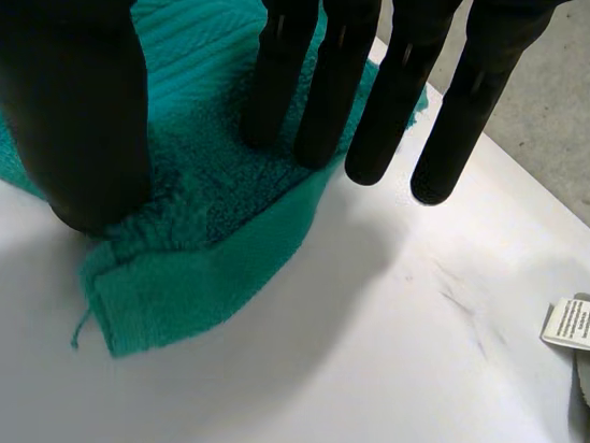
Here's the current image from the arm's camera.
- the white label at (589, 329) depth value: 8 inches
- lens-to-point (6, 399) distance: 3 inches
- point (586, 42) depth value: 17 inches
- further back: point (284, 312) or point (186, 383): point (284, 312)
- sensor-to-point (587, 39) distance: 17 inches
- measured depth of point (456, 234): 9 inches
